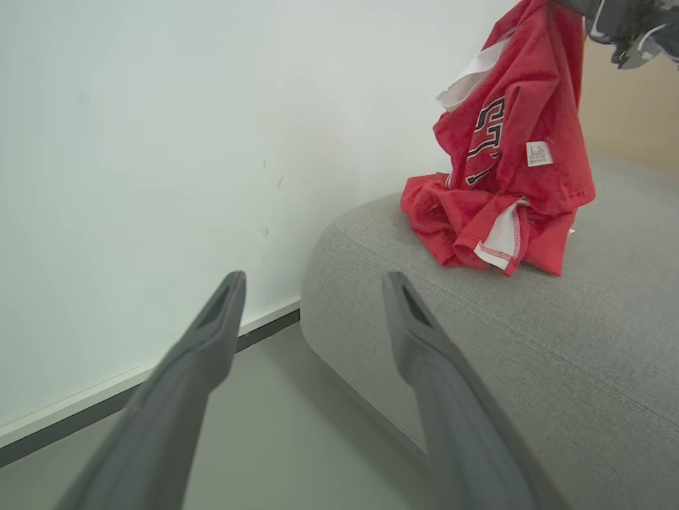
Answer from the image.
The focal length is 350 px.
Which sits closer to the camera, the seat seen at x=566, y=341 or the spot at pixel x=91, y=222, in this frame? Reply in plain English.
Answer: Between the seat seen at x=566, y=341 and the spot at pixel x=91, y=222, the one that comes first in depth is the seat seen at x=566, y=341.
